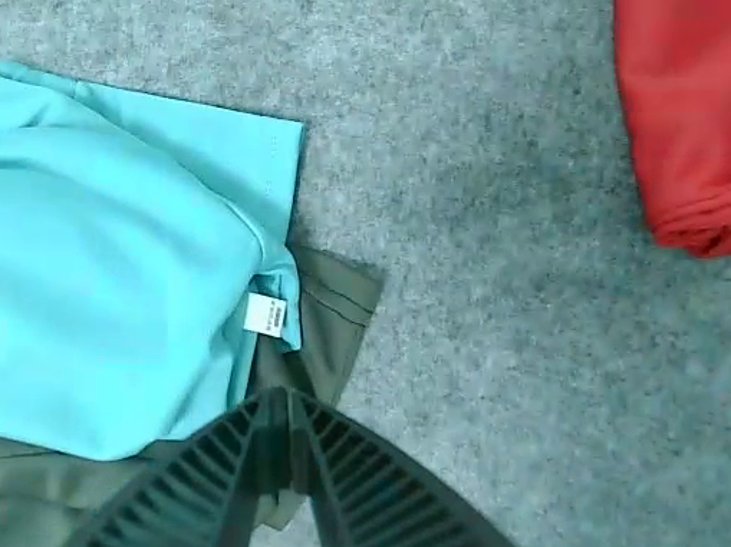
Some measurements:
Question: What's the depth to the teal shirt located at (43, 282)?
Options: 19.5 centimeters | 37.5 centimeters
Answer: 19.5 centimeters

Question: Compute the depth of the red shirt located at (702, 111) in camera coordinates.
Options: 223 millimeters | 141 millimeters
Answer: 223 millimeters

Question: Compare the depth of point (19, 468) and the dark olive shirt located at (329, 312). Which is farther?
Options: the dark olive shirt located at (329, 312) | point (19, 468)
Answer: the dark olive shirt located at (329, 312)

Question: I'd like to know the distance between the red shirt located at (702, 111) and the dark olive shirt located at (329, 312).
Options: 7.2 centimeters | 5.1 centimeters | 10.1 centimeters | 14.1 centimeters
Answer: 14.1 centimeters

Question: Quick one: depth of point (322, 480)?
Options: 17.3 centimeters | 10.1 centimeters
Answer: 10.1 centimeters

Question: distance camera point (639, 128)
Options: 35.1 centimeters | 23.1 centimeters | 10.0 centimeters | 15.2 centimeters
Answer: 23.1 centimeters

